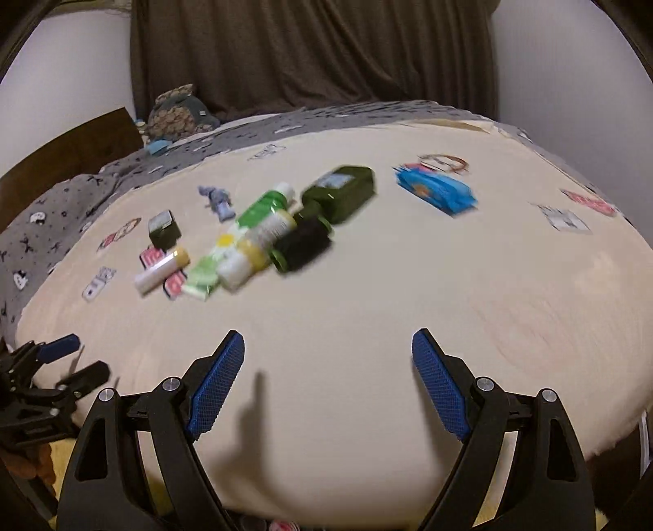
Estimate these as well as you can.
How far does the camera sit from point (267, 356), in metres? 0.146
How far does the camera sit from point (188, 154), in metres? 0.811
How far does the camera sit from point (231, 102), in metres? 1.361
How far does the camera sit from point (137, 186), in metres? 0.645
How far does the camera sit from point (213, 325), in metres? 0.170
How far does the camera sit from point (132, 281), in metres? 0.231
